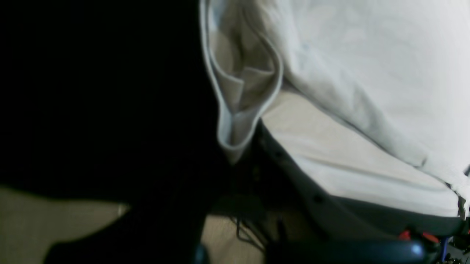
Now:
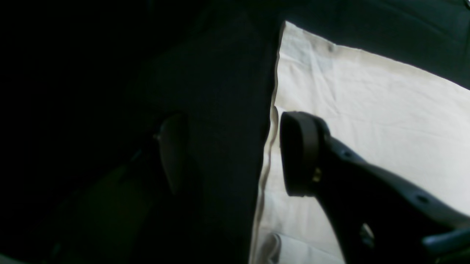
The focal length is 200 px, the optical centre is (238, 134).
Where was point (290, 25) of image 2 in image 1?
out of view
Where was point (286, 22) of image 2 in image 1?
out of view
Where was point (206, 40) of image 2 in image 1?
out of view
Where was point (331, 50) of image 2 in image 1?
out of view
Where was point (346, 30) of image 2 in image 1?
out of view
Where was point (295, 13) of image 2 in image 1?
out of view
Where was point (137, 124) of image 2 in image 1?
out of view
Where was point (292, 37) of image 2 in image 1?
out of view
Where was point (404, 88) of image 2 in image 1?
out of view
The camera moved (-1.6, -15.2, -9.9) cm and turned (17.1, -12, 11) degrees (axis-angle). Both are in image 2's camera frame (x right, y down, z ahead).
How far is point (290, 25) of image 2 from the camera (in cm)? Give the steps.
In image 1: out of view, so can't triangulate
Depth by eye: about 25.8 cm
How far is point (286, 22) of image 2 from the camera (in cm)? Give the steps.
In image 1: out of view, so can't triangulate
Depth by eye: about 25.8 cm
